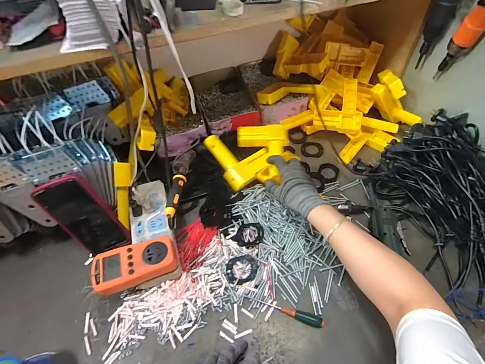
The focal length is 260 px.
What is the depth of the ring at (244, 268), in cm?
48.4
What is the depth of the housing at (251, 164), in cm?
58.2
